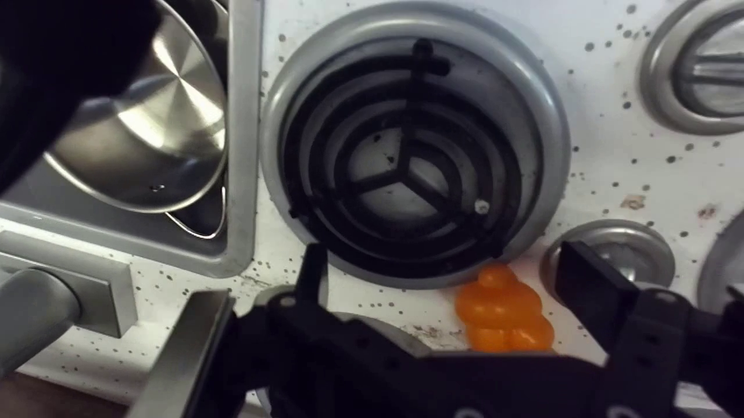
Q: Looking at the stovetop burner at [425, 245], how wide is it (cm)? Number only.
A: 10.1
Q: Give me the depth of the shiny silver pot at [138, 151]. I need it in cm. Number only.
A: 23.4
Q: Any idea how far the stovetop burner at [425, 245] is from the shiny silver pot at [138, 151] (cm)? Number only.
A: 16.4
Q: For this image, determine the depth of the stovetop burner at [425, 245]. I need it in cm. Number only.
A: 20.2
